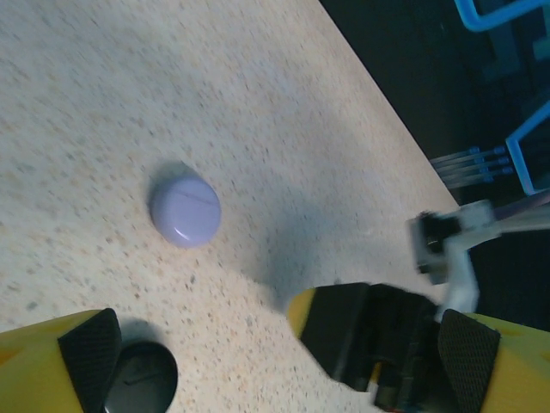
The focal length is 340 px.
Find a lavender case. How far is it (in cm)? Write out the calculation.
Location: (185, 211)
Opposite edges: (175, 177), (196, 246)
Span in pixels = √((196 − 175)² + (246 − 177)²) = 72 px
True span ≈ 4.8 cm
Depth = focal length × true span ÷ span in pixels = 340 × 4.8 ÷ 72 = 22.7 cm
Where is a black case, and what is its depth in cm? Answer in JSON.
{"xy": [142, 391], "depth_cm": 17.9}
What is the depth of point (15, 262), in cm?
16.4
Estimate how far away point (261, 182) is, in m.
0.307
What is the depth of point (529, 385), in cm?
6.2
